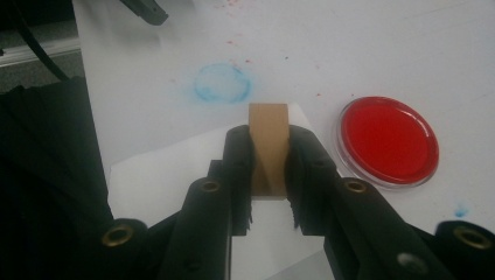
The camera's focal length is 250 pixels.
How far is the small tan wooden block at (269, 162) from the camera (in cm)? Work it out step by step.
Physical size ≈ 3.4 cm
Opposite edges: (269, 104), (269, 195)
Size in pixels = 195 - 104 = 91 px
Depth = focal length × physical size / size in pixels = 250 × 3.4 / 91 = 9.3 cm
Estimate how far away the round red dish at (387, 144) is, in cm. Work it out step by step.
Physical size ≈ 7.9 cm
Opposite edges: (337, 142), (437, 142)
Size in pixels = 437 - 337 = 100 px
Depth = focal length × physical size / size in pixels = 250 × 7.9 / 100 = 19.8 cm
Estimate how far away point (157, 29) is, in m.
0.25
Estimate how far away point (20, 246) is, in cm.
18.3
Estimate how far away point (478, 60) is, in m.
0.27
